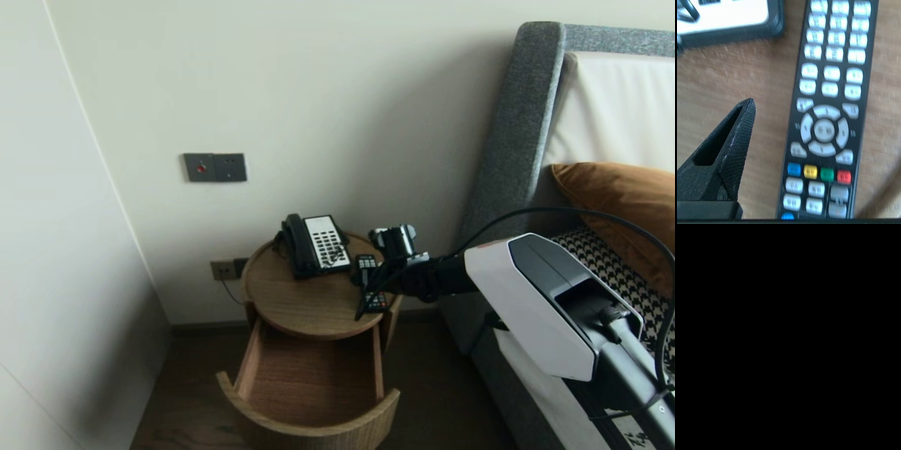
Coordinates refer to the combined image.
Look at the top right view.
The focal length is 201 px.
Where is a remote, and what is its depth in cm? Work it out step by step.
Location: (832, 75)
Endpoints: (792, 105), (865, 113)
Apparent span = √((865 − 792)² + (113 − 105)²) = 73 px
True span ≈ 5.2 cm
Depth = focal length × true span ÷ apparent span = 201 × 5.2 ÷ 73 = 14.3 cm
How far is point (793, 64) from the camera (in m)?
0.172
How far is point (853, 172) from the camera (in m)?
0.134
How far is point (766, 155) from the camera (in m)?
0.167
